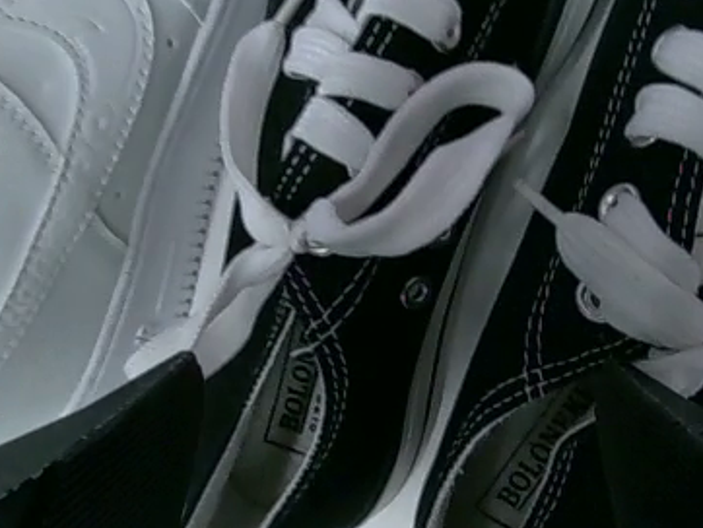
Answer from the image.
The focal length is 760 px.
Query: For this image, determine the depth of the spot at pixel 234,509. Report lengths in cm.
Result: It's roughly 17.0 cm from the lens.
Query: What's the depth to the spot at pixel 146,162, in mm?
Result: I'd estimate 216 mm.
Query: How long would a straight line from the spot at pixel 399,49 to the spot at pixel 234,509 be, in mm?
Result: My estimate is 105 mm.
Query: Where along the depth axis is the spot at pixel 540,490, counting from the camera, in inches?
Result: That's 6.2 in.
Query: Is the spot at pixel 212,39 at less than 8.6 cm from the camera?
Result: no
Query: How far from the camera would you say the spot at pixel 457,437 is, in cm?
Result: The camera is 15.9 cm from the spot at pixel 457,437.
